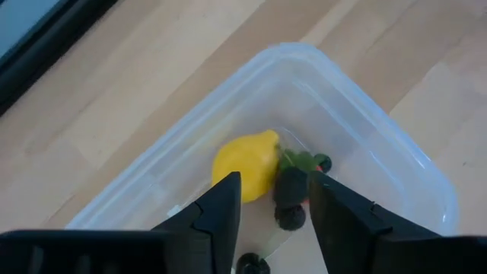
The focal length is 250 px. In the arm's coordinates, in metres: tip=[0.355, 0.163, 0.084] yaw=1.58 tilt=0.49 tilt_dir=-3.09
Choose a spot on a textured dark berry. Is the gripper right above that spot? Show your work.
Textured dark berry: pixel (290, 217)
Going straight down, the gripper lands at: (264, 180)
Error right in the picture: about 0.017 m
Error up in the picture: about -0.024 m
Picture right, in the arm's axes = (cos(yaw), sin(yaw)) = (cos(1.58), sin(1.58)) = (-0.009, 1.000)
Picture up, in the arm's axes = (-sin(yaw), cos(yaw)) = (-1.000, -0.009)
Move = error right * picture right + error up * picture up = 0.017 * (-0.009, 1.000) + (-0.024) * (-1.000, -0.009) = (0.024, 0.017) m
Target = tip + move = (0.355, 0.163) + (0.024, 0.017) = (0.379, 0.180) m
Distance to move = sqrt(0.024^2 + 0.017^2) = 0.029 m
Lined up (within 0.02 m)? 0.029 >= 0.02, so no
